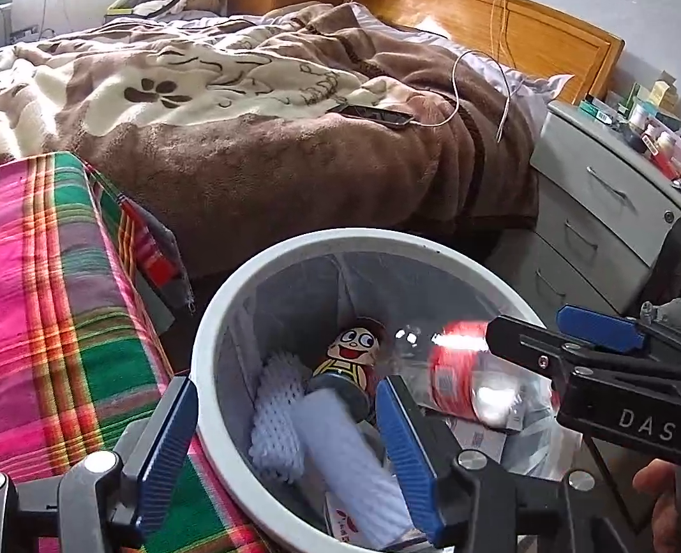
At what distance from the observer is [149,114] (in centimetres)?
52.9

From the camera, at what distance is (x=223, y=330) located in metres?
0.208

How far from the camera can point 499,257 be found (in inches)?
37.38

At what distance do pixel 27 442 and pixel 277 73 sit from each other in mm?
763

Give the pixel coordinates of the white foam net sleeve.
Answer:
(345, 460)

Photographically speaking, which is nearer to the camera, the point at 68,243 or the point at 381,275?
the point at 68,243

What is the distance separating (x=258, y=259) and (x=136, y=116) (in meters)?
0.436

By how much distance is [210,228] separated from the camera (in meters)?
0.476

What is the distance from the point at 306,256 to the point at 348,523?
176mm

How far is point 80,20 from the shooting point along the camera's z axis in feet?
5.221

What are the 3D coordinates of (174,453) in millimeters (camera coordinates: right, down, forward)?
(-41, 45, 86)

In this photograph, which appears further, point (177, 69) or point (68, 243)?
point (177, 69)

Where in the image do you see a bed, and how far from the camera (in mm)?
(262,109), 617 mm

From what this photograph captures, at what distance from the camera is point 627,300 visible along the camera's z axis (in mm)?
660

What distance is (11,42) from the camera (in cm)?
136.1

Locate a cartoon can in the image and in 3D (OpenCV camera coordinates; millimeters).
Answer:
(351, 358), at (9, 58, 275)

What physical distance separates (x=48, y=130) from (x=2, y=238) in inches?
13.95

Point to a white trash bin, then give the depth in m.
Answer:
(224, 319), 0.210 m

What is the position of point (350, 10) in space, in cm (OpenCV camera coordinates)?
(6.6, -96.0, 118.8)

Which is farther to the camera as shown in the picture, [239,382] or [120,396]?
[239,382]

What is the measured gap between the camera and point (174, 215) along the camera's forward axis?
1.471ft
